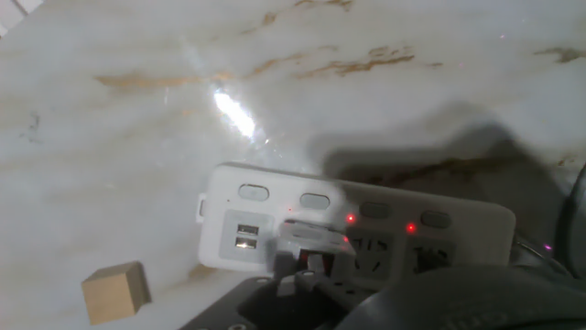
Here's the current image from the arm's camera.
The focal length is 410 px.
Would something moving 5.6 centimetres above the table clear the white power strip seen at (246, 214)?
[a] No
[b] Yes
a
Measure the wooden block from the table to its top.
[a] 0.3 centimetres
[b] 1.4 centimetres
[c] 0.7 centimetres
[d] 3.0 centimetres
d
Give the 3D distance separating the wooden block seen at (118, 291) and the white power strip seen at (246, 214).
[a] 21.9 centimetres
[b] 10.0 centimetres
b
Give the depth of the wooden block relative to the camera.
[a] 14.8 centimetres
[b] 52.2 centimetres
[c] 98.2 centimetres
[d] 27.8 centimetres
d
